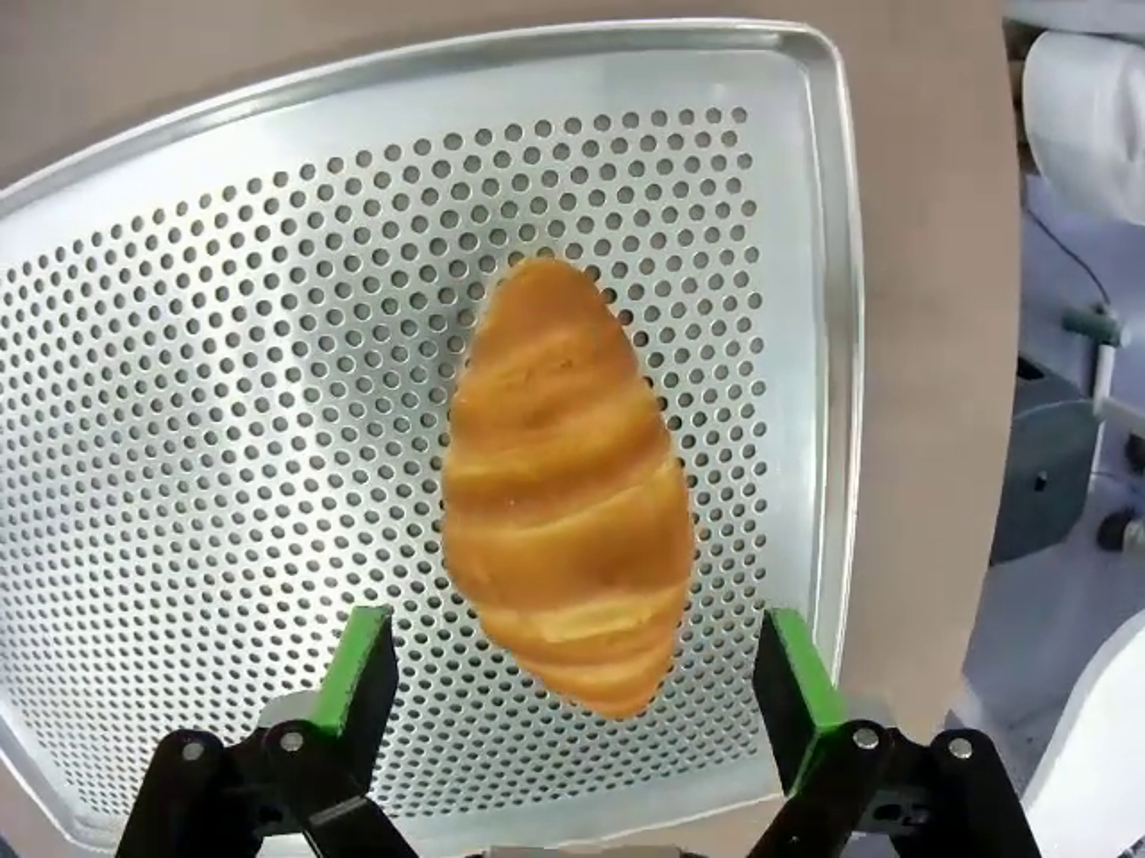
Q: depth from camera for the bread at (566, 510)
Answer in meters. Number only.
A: 0.154
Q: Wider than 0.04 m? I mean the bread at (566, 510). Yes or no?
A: yes
